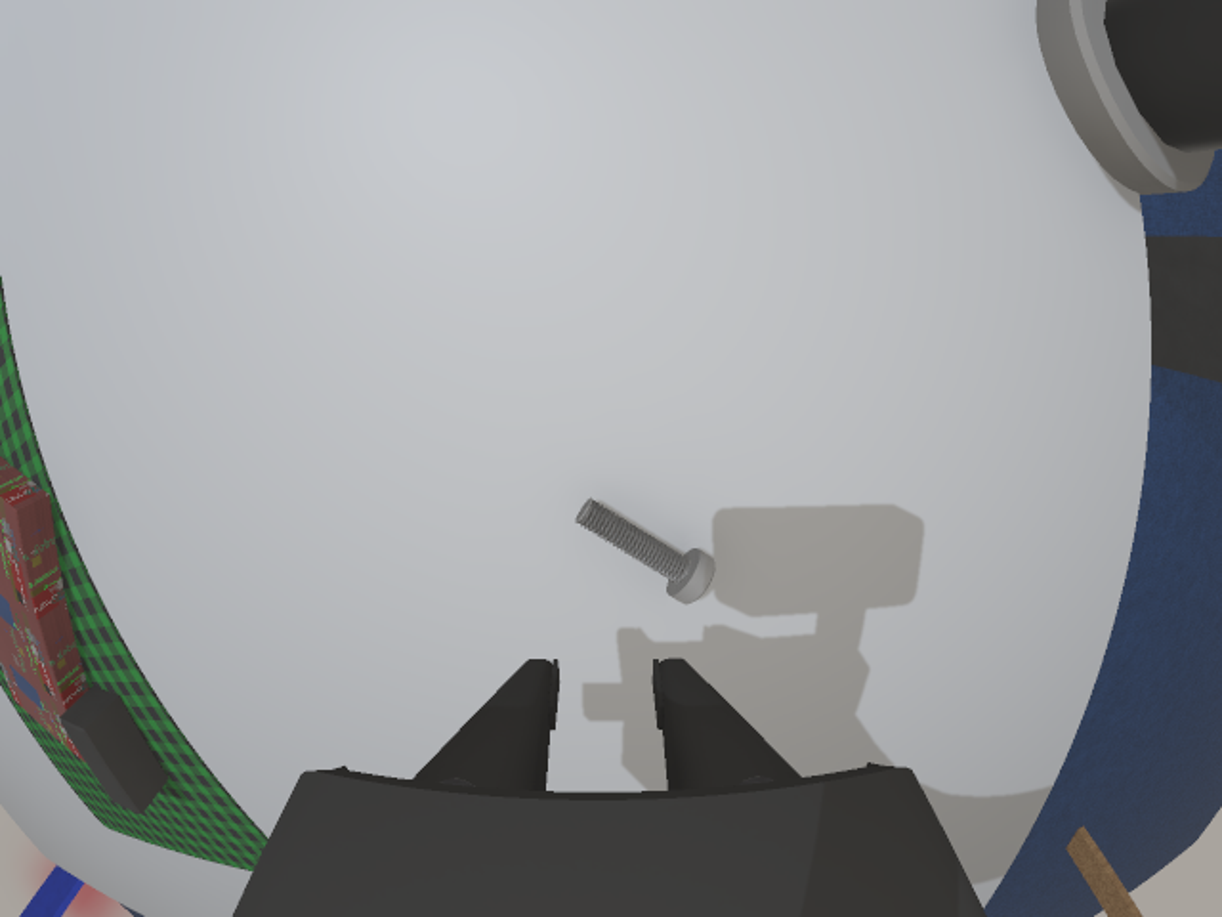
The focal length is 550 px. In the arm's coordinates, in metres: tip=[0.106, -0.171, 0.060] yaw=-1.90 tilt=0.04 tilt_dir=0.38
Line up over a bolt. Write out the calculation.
Bolt: at (652, 553)
Where the gripper would land: (610, 556)
Error right in the image ≈ 0.012 m
Error up in the image ≈ 0.006 m
Image right, in the arm's axes = (cos(yaw), sin(yaw)) = (cos(-1.90), sin(-1.90)) = (-0.323, -0.946)
Image up, in the arm's axes = (-sin(yaw), cos(yaw)) = (0.946, -0.323)
Move = error right * image right + error up * image up = 0.012 * (-0.323, -0.946) + 0.006 * (0.946, -0.323) = (0.002, -0.013) m
Target = tip + move = (0.106, -0.171) + (0.002, -0.013) = (0.108, -0.184) m
Length of the move = sqrt(0.002^2 + (-0.013)^2) = 0.013 m
Lined up already (within 0.02 m)? 0.013 < 0.02, so yes
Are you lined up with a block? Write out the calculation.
Block: at (115, 749)
Where the gripper would land: (610, 556)
Error right in the image ≈ -0.256 m
Error up in the image ≈ -0.122 m
Image right, in the arm's axes = (cos(yaw), sin(yaw)) = (cos(-1.90), sin(-1.90)) = (-0.323, -0.946)
Image up, in the arm's axes = (-sin(yaw), cos(yaw)) = (0.946, -0.323)
Move = error right * image right + error up * image up = -0.256 * (-0.323, -0.946) + (-0.122) * (0.946, -0.323) = (-0.033, 0.282) m
Target = tip + move = (0.106, -0.171) + (-0.033, 0.282) = (0.073, 0.111) m
Length of the move = sqrt((-0.033)^2 + 0.282^2) = 0.284 m
Lined up (within 0.02 m)? 0.284 >= 0.02, so no
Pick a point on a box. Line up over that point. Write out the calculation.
Box: at (35, 608)
Where the gripper would land: (610, 556)
Error right in the image ≈ -0.271 m
Error up in the image ≈ -0.039 m
Image right, in the arm's axes = (cos(yaw), sin(yaw)) = (cos(-1.90), sin(-1.90)) = (-0.323, -0.946)
Image up, in the arm's axes = (-sin(yaw), cos(yaw)) = (0.946, -0.323)
Move = error right * image right + error up * image up = -0.271 * (-0.323, -0.946) + (-0.039) * (0.946, -0.323) = (0.051, 0.269) m
Target = tip + move = (0.106, -0.171) + (0.051, 0.269) = (0.157, 0.098) m
Length of the move = sqrt(0.051^2 + 0.269^2) = 0.274 m
Lined up already (within 0.02 m)? 0.274 >= 0.02, so no
